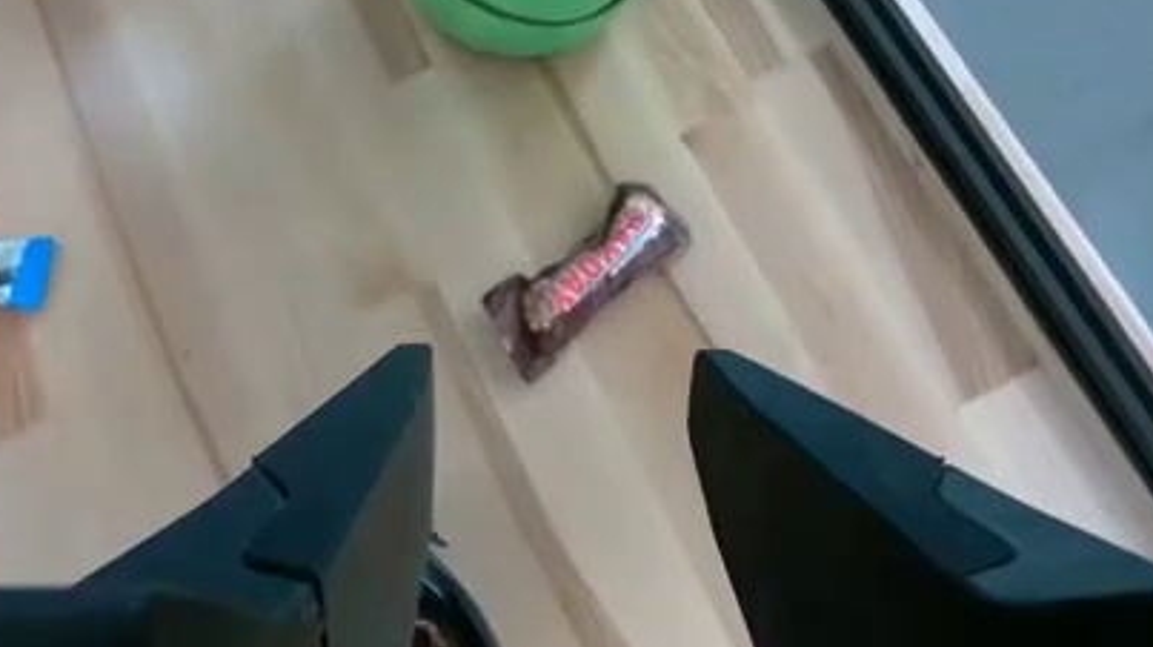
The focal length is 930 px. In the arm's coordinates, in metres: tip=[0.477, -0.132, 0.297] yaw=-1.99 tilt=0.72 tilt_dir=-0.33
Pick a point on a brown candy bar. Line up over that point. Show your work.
Brown candy bar: pixel (542, 307)
Spot straight below the gripper: (582, 532)
Gap right in the image ≈ -0.016 m
Gap up in the image ≈ 0.089 m
Image right, in the arm's axes = (cos(yaw), sin(yaw)) = (cos(-1.99), sin(-1.99)) = (-0.407, -0.913)
Image up, in the arm's axes = (-sin(yaw), cos(yaw)) = (0.913, -0.407)
Move = gap right · image right + gap up · image up = -0.016 · (-0.407, -0.913) + 0.089 · (0.913, -0.407) = (0.088, -0.022) m
Target = tip + move = (0.477, -0.132) + (0.088, -0.022) = (0.565, -0.154) m
Distance to move = √(0.088² + (-0.022)²) = 0.091 m
Lined up before moving (within 0.02 m)? 0.091 ≥ 0.02, so no
